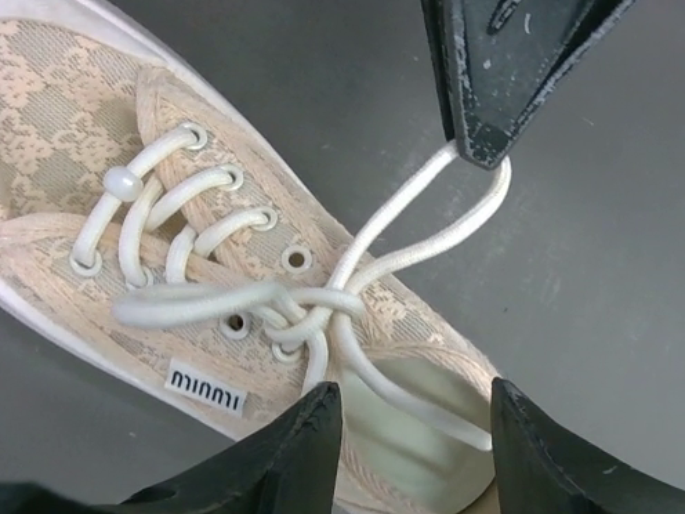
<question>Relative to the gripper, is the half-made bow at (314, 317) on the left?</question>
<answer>yes</answer>
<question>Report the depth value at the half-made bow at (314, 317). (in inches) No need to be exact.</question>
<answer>6 in</answer>
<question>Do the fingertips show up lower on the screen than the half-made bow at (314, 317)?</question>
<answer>yes</answer>
